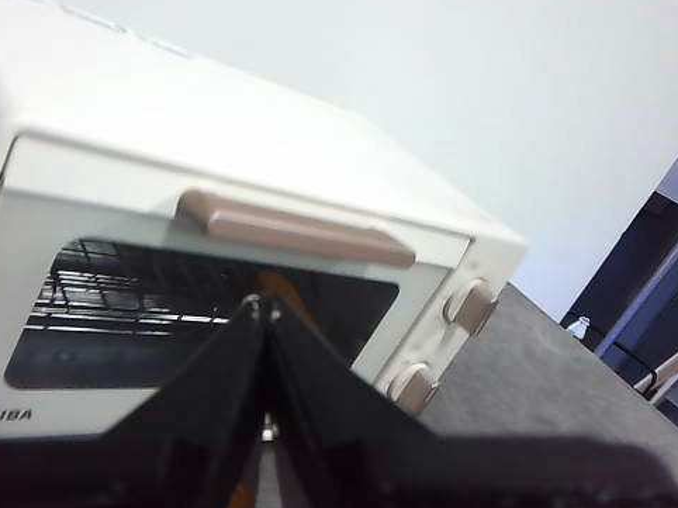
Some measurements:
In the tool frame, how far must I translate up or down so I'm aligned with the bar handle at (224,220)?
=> down 3.4 cm
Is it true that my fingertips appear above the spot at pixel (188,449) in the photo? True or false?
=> true
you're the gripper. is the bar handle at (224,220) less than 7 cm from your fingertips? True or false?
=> false
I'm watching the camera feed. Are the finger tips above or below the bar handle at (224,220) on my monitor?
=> below
